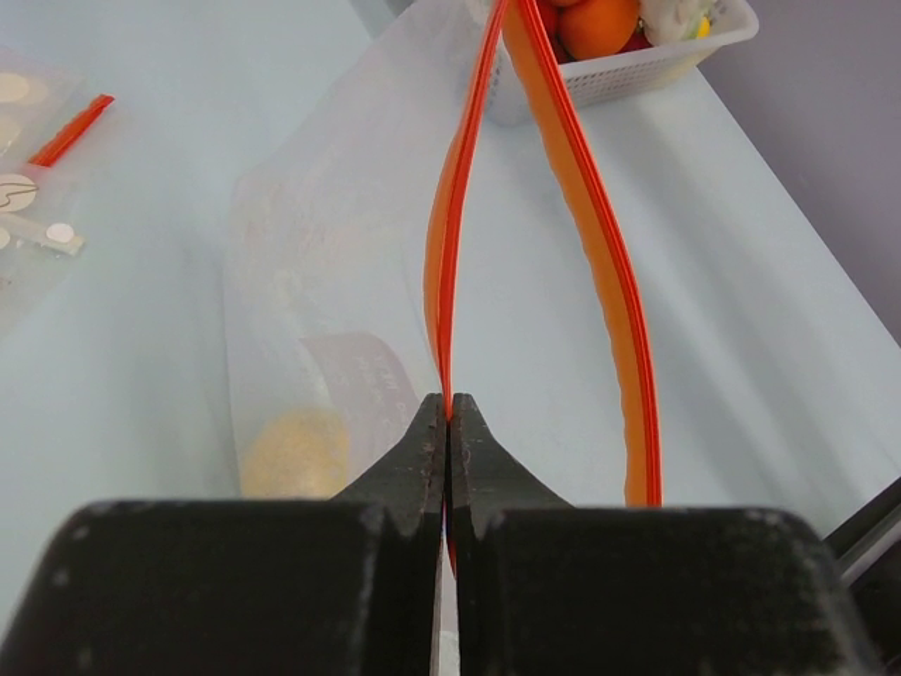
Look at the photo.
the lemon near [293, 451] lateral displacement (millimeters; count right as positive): -105
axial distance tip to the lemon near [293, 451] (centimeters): 9.5
